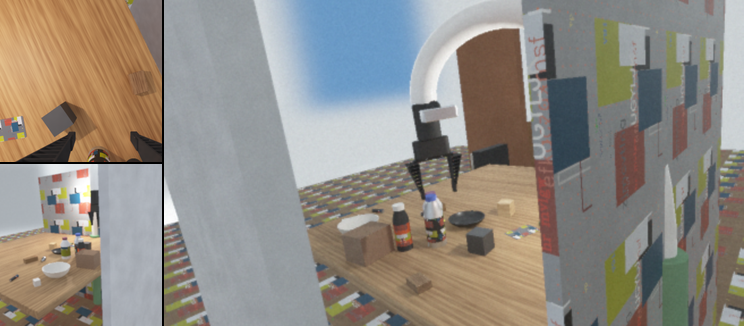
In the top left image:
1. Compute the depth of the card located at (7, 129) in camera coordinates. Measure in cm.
Somewhere near 36.0 centimetres.
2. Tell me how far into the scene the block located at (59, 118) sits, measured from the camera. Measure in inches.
It's 11.6 inches away.
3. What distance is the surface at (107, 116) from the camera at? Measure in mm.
Estimated at 330 millimetres.
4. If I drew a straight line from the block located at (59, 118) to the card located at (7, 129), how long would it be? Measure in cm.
My estimate is 15.5 centimetres.
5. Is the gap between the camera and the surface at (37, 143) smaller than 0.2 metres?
nope
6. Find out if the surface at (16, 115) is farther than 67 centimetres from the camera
nope
